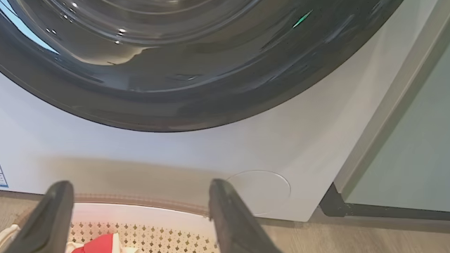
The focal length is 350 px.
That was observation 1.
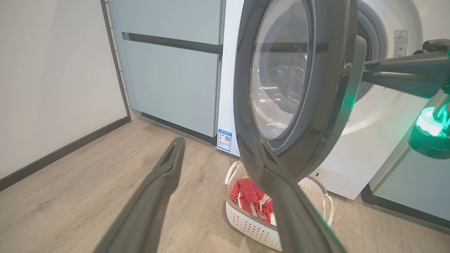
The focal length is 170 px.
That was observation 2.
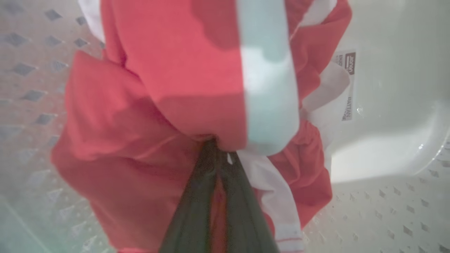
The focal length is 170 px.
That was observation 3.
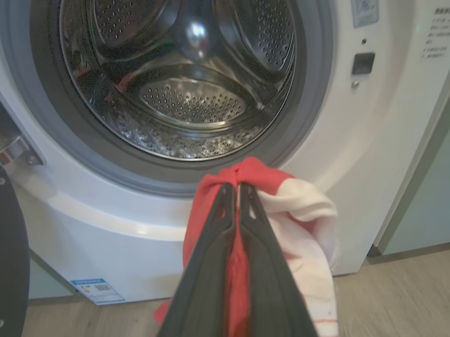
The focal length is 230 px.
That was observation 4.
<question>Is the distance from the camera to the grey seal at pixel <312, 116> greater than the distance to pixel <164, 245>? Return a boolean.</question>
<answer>false</answer>
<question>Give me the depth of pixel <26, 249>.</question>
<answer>approx. 300 mm</answer>
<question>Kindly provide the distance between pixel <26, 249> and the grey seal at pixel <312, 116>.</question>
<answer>approx. 389 mm</answer>
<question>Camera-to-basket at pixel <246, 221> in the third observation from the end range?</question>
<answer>approx. 481 mm</answer>
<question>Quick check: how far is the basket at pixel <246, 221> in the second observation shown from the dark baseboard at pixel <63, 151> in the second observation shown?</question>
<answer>approx. 906 mm</answer>
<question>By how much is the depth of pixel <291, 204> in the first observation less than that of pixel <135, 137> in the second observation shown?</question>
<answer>381 mm</answer>
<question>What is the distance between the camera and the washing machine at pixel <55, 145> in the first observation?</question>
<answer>approx. 489 mm</answer>
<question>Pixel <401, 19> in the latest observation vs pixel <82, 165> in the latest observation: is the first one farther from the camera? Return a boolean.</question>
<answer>false</answer>
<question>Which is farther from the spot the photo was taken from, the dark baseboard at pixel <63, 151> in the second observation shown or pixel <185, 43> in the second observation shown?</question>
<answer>the dark baseboard at pixel <63, 151> in the second observation shown</answer>
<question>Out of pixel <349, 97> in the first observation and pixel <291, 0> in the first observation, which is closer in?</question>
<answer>pixel <291, 0> in the first observation</answer>
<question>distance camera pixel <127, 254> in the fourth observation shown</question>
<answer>approx. 416 mm</answer>
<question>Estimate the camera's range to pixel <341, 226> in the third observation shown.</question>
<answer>approx. 153 mm</answer>
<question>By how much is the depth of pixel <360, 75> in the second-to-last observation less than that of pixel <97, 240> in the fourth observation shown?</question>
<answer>245 mm</answer>
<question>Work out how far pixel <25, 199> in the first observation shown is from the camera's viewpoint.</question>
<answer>approx. 579 mm</answer>
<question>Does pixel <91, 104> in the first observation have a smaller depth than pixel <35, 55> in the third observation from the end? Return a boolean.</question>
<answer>true</answer>
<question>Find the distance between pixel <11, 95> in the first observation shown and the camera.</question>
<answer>approx. 427 mm</answer>
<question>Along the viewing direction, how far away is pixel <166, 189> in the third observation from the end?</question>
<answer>approx. 76 mm</answer>
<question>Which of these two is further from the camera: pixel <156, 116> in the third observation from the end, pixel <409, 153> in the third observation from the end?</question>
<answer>pixel <156, 116> in the third observation from the end</answer>
